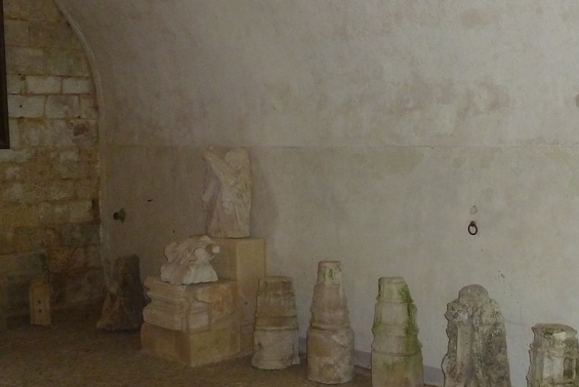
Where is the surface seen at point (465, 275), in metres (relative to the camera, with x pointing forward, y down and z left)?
(5.06, 0.48, -1.03)

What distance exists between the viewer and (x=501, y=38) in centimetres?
465

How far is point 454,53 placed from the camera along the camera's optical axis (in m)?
4.96

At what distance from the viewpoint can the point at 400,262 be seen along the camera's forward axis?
549 centimetres

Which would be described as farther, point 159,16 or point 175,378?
point 159,16

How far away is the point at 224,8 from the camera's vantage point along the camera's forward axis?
6.38 metres

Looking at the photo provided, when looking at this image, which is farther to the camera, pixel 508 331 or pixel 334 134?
pixel 334 134

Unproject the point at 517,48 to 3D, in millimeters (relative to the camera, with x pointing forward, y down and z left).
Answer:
(4587, -782, -1226)

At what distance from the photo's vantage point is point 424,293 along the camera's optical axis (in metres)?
5.33

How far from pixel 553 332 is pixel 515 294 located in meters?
0.70

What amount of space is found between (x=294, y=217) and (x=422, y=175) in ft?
4.27

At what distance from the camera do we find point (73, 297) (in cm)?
843

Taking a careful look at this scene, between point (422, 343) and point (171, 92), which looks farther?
point (171, 92)

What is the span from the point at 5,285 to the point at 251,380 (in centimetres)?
296

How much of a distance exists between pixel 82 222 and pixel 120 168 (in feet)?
2.17

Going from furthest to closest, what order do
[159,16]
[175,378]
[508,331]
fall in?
[159,16], [175,378], [508,331]

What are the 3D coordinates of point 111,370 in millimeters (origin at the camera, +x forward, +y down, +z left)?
(6178, 1184, 1179)

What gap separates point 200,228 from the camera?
7164 millimetres

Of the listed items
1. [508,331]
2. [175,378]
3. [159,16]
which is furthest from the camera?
[159,16]

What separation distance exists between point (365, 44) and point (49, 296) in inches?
153

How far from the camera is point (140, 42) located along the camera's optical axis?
7521 millimetres

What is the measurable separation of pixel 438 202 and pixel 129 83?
3706 mm

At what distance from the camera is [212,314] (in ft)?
20.2
